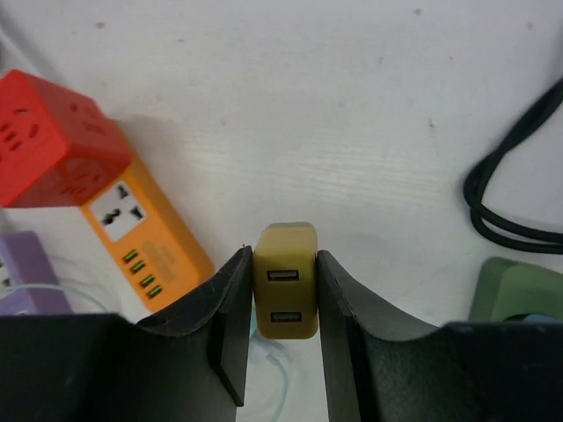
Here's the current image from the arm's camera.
Query: Measure the small yellow plug at (284, 258) for me, longest side. Measure in mm.
Result: 52 millimetres
Query: How far does the camera sit from the small yellow plug at (284, 258) (mm)?
Result: 132 millimetres
Query: Would you mind estimating how wide the small yellow plug at (284, 258) is (mm)?
Result: 18 millimetres
Query: What distance is the red cube socket at (63, 151) from the camera at (mm)?
Result: 186 millimetres
